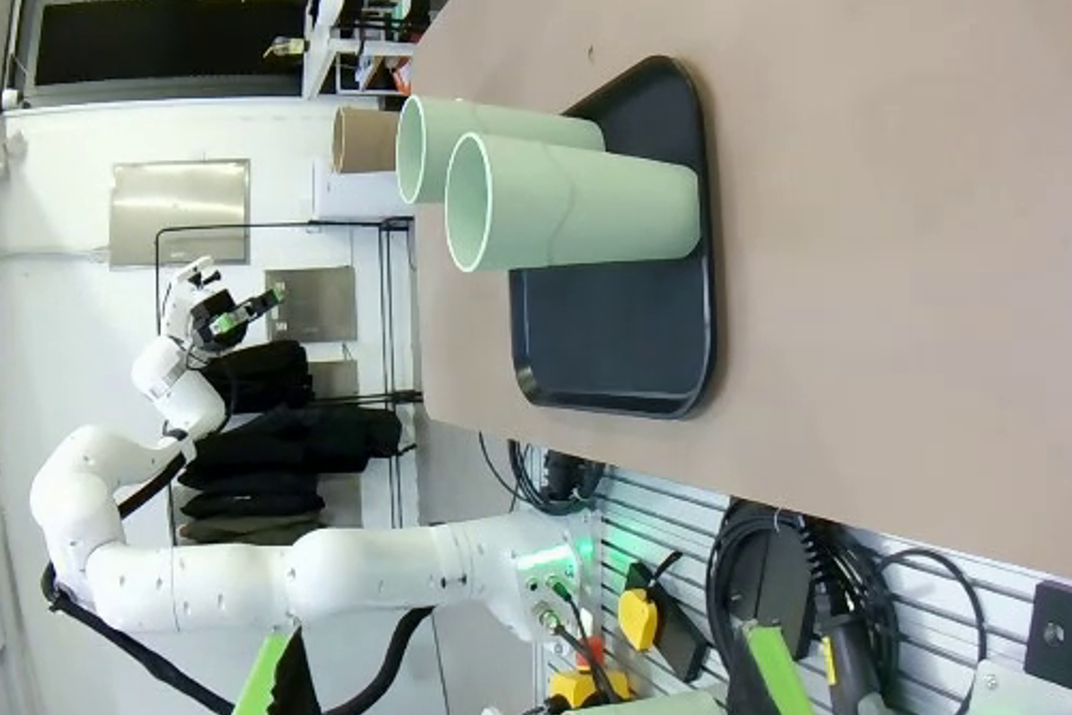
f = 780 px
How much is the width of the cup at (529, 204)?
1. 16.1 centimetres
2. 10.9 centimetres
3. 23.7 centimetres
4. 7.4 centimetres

4. 7.4 centimetres

